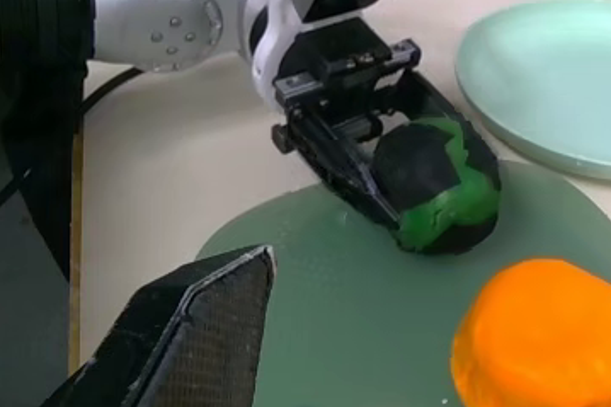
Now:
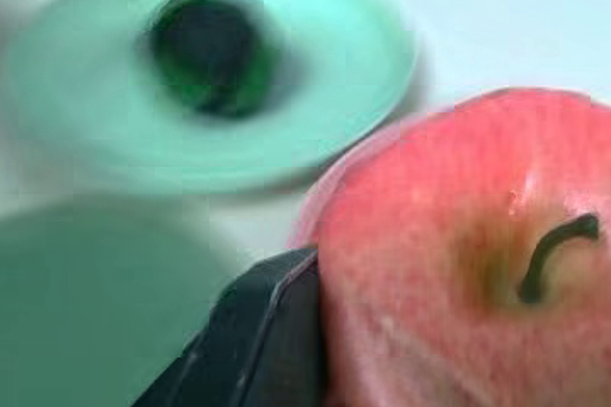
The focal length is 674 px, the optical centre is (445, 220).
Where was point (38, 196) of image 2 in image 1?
hidden
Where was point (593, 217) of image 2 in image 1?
out of view
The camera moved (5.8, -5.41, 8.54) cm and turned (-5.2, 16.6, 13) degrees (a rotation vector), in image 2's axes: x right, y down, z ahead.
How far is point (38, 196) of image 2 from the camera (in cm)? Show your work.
Same point in image 1: hidden, so can't triangulate
Depth ≈ 28.2 cm
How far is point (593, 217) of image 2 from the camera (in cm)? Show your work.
Same point in image 1: out of view, so can't triangulate
Depth ≈ 8.8 cm
